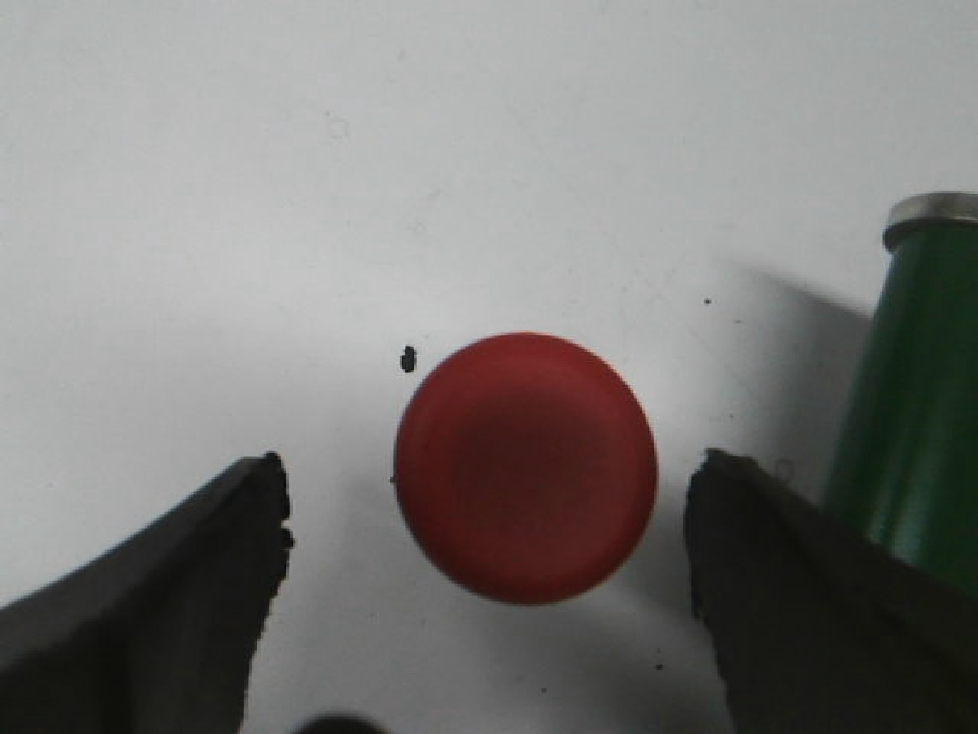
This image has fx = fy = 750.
Q1. More than 0.06 m wide: is that true of the red button @ (524, 454)?
A1. nope

Q2. Please tell me the depth of the red button @ (524, 454) as seen from the camera. A rough figure will do. Reply in plain English.
A2. I'd say 0.11 m.

